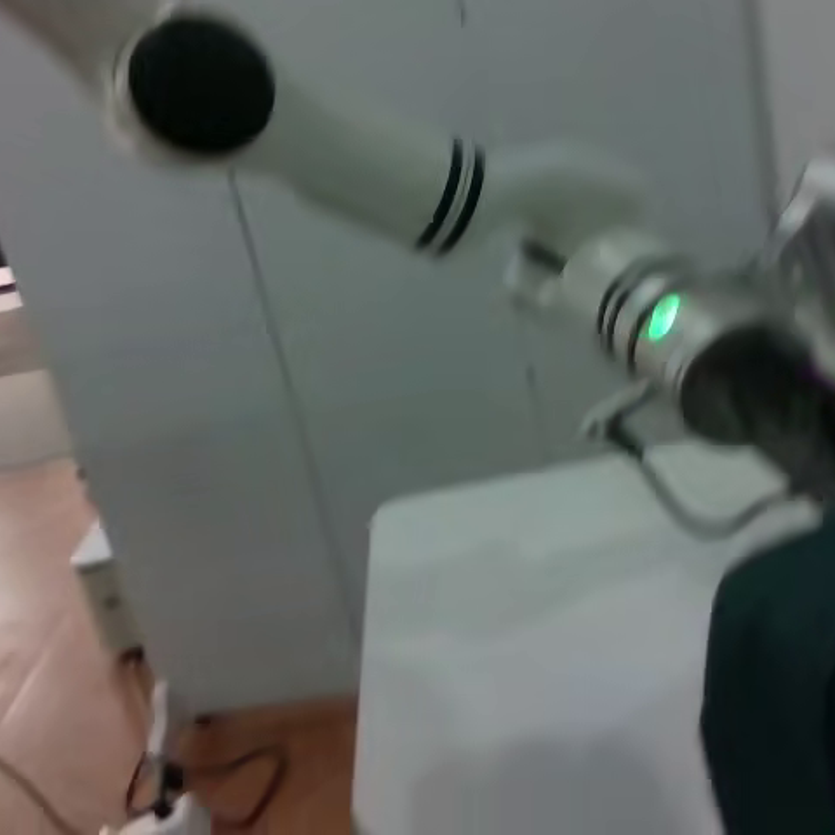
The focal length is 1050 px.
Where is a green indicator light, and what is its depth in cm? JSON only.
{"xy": [667, 308], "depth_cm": 44.1}
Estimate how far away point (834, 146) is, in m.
1.204
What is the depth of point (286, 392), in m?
1.654
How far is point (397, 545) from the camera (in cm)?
75.2
